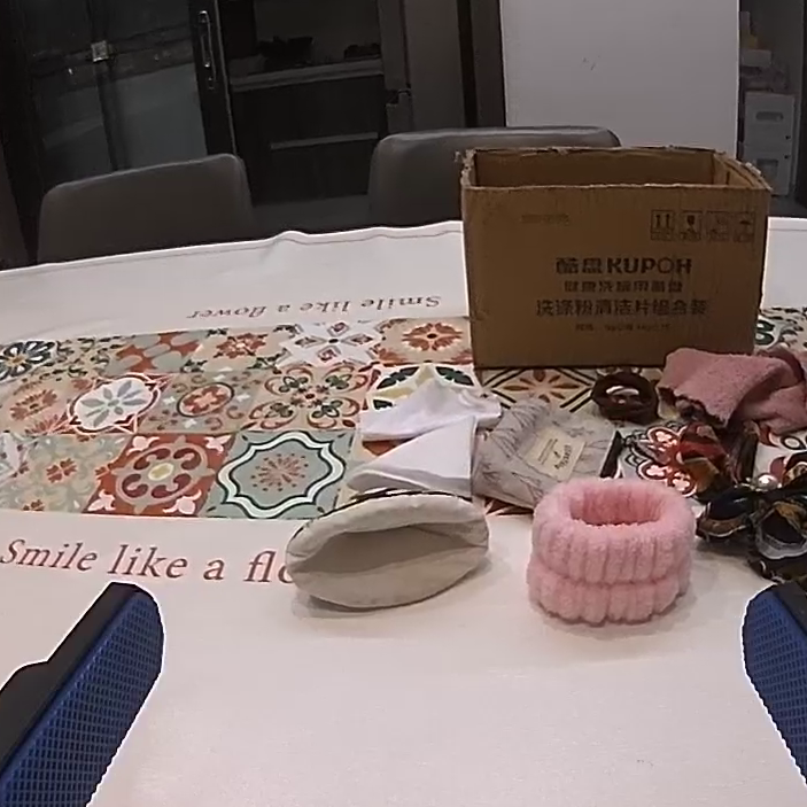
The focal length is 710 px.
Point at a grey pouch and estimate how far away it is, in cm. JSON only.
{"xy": [540, 443], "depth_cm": 45.1}
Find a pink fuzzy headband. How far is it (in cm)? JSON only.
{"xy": [610, 542], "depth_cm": 32.3}
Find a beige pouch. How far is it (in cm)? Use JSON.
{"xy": [393, 548], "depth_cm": 36.5}
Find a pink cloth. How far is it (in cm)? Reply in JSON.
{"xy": [776, 387], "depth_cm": 48.1}
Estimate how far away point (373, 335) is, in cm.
65.1
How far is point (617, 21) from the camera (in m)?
1.507
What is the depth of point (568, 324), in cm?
54.6
